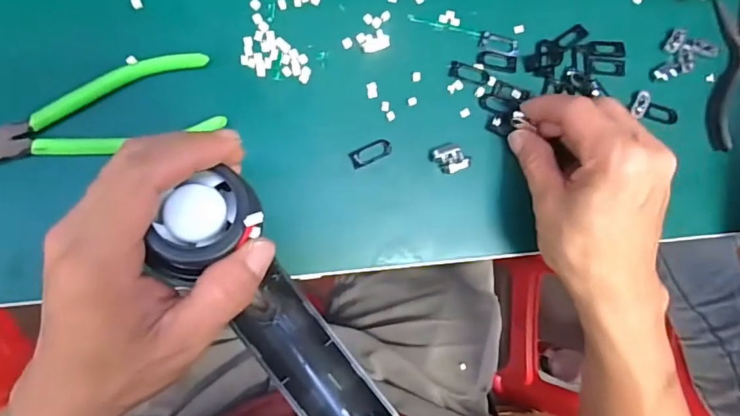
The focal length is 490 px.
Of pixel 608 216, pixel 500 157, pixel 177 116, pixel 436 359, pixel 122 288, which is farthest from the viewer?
pixel 436 359

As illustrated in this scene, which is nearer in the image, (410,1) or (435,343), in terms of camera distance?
(410,1)

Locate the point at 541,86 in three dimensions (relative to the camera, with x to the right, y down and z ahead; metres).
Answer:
(0.122, -0.087, 0.349)

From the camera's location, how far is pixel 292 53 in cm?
32.2

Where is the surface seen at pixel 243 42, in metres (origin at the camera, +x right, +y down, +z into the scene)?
(-0.082, -0.107, 0.316)

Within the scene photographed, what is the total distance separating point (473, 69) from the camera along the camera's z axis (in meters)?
0.34

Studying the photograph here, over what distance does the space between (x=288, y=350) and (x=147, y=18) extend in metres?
0.23

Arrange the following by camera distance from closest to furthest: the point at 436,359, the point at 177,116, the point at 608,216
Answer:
the point at 608,216
the point at 177,116
the point at 436,359

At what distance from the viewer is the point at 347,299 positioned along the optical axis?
544 mm

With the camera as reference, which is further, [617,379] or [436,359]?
[436,359]

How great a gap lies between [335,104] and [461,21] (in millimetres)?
107

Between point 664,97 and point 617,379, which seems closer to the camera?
point 617,379

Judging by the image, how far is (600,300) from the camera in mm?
285

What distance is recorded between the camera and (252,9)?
31.9 cm

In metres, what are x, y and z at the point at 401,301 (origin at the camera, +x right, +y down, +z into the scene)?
(0.033, 0.097, 0.511)

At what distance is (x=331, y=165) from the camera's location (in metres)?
0.33

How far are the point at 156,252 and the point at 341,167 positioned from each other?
147 millimetres

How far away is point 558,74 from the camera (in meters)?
0.35

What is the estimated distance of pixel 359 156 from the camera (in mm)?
325

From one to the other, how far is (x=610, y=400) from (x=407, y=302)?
9.02 inches

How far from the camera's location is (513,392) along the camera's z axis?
1017mm

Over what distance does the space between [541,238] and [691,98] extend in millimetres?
179

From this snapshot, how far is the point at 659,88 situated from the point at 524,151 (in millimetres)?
127
